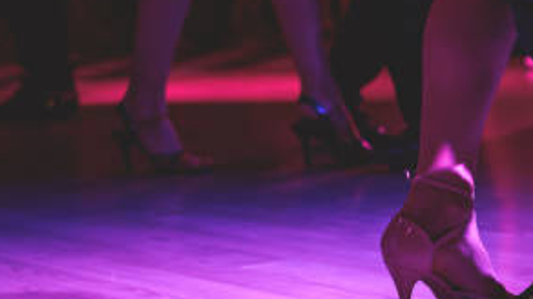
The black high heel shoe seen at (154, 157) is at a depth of 434cm.
